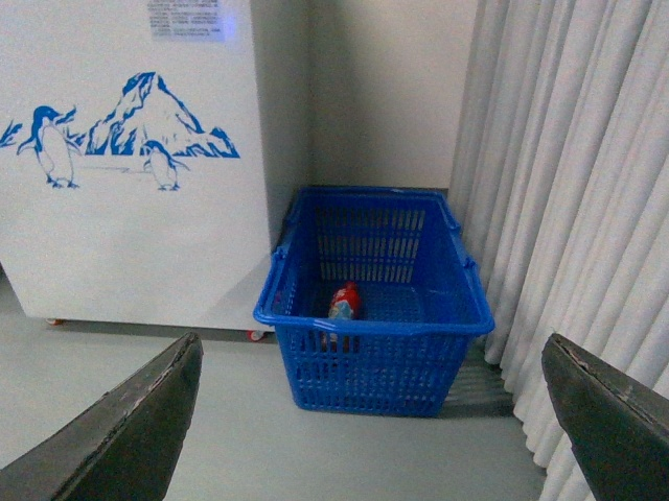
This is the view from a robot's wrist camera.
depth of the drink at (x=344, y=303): 865 millimeters
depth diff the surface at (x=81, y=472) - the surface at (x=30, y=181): -623 millimeters
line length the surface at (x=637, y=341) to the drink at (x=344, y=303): 529 millimeters
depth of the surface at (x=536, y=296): 647 millimeters
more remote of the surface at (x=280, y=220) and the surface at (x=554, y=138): the surface at (x=280, y=220)
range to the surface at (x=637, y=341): 422 millimeters
